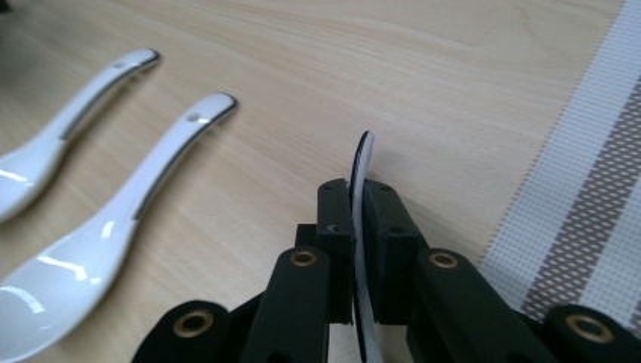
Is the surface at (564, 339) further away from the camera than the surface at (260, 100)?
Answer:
no
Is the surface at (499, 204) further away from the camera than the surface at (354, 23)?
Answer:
no
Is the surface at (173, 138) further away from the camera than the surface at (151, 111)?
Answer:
no
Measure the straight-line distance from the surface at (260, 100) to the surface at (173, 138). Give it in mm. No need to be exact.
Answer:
around 42 mm
